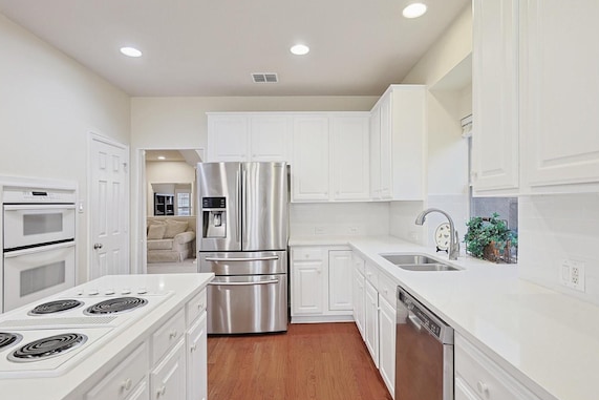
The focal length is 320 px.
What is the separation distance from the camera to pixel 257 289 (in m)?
3.28

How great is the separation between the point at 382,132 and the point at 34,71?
3067mm

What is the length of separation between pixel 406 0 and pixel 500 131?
1.33 metres

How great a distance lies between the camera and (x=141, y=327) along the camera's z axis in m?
1.19

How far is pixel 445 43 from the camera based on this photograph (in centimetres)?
251

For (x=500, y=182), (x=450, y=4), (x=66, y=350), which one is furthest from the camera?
(x=450, y=4)

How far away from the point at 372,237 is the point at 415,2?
249 centimetres

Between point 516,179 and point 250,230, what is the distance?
2497 mm

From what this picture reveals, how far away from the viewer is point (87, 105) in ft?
11.1

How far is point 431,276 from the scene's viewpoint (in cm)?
173

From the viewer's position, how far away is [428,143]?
9.33 feet

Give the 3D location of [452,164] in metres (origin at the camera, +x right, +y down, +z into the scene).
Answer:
(1.38, -0.32, 2.83)

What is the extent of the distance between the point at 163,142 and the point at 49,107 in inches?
54.3

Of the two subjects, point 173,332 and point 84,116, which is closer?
point 173,332

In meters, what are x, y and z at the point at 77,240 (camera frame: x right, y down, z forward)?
(-2.15, 0.40, 3.19)

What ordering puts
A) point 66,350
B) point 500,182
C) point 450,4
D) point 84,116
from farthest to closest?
1. point 84,116
2. point 450,4
3. point 500,182
4. point 66,350

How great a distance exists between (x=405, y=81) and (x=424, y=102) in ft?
2.42

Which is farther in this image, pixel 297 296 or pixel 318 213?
pixel 318 213

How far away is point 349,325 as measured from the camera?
3404mm

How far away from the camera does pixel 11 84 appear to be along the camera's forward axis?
2.46 metres

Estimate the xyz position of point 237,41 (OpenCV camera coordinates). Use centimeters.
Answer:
(-52, -133, 271)

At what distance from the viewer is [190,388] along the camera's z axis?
1686 mm

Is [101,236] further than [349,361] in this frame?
Yes
